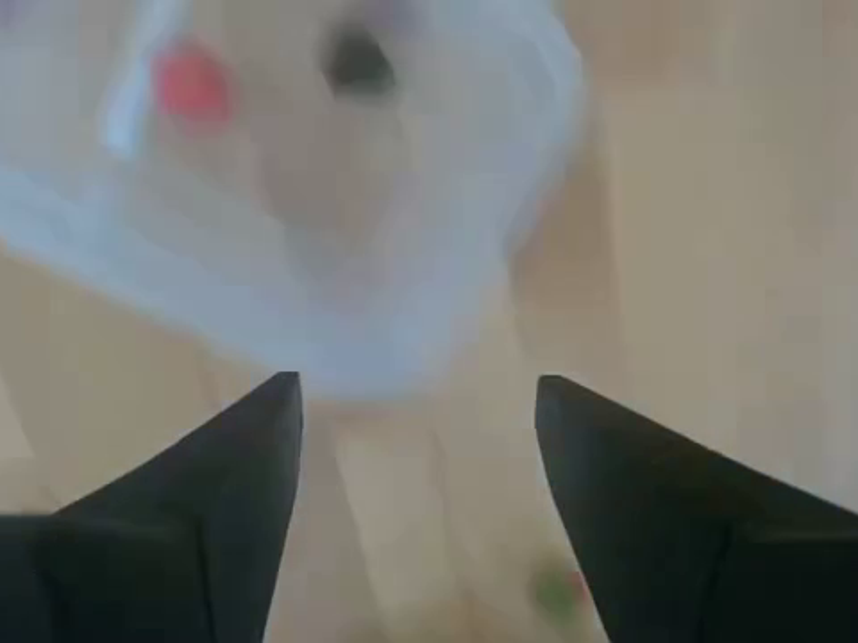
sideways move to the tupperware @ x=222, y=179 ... 2.8 in left
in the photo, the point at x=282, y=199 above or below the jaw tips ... above
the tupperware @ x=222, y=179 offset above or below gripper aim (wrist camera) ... 1.1 in up
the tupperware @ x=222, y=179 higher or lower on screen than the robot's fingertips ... higher
